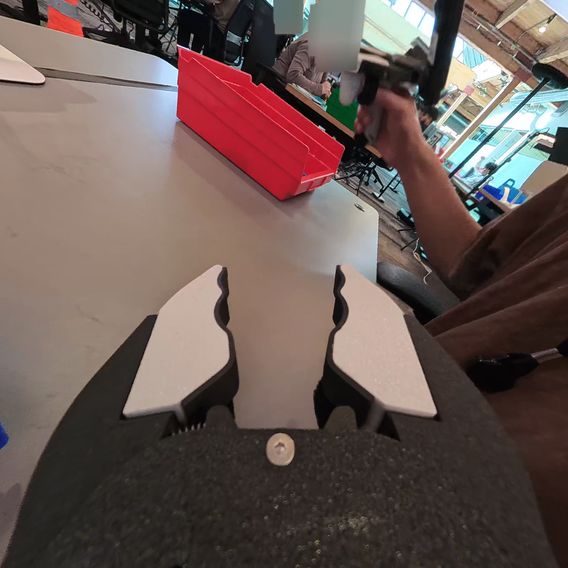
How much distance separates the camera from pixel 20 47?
13.93 inches

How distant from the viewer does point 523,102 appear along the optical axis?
253.4 cm

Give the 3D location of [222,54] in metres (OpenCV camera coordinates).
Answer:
(-0.732, -2.724, 2.830)

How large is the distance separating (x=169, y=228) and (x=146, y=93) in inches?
15.56

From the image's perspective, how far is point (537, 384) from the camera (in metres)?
0.20

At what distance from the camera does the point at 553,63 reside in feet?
14.67

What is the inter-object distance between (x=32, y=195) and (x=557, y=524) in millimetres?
458

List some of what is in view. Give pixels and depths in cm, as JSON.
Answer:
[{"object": "grey table", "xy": [107, 215], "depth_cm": 23.4}]

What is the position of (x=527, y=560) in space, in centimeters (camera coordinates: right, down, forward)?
(4.0, 4.6, 3.9)

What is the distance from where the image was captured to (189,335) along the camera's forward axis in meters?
0.08

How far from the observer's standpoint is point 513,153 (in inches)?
86.39

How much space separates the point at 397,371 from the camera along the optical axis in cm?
6.9

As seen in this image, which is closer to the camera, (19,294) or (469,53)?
(19,294)

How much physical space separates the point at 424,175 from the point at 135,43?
364.4 cm

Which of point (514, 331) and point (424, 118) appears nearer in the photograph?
point (514, 331)

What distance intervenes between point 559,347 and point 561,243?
0.438ft

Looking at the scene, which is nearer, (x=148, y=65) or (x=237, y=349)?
(x=237, y=349)

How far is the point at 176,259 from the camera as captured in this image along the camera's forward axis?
0.783 feet
